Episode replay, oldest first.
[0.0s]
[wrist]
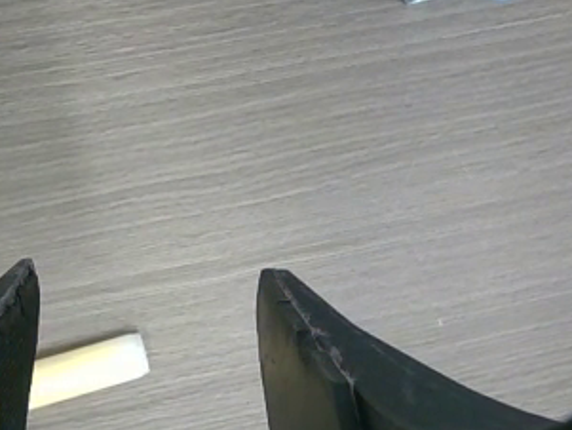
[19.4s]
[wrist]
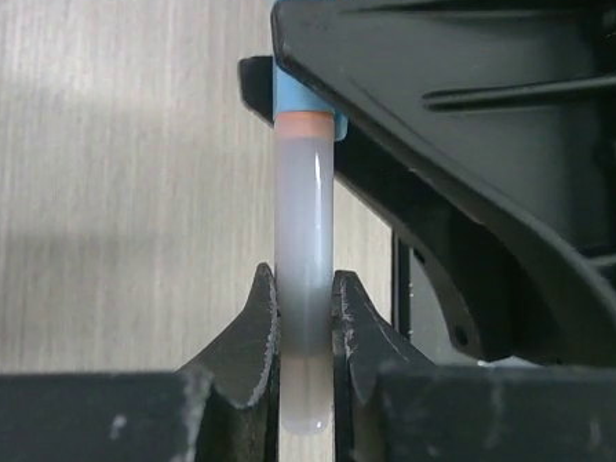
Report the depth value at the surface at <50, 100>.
24.5 centimeters
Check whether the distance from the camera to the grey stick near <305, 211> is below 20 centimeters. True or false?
true
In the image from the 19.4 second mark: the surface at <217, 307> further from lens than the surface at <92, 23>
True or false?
true
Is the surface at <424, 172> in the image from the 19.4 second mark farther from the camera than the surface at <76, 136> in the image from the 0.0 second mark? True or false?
false
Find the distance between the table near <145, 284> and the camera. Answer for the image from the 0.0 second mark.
39.4 centimeters
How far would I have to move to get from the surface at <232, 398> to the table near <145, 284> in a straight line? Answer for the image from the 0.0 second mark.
8.0 centimeters
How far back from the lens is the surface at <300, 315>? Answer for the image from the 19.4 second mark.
12.7 centimeters
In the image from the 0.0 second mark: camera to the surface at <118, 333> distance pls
39.3 centimeters
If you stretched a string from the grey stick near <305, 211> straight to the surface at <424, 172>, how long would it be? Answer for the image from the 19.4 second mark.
2.9 centimeters
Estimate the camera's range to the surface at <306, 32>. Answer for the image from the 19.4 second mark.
11.1 centimeters
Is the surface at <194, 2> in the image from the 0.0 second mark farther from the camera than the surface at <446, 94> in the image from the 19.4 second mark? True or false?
true
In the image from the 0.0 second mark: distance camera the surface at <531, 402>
45.9 centimeters
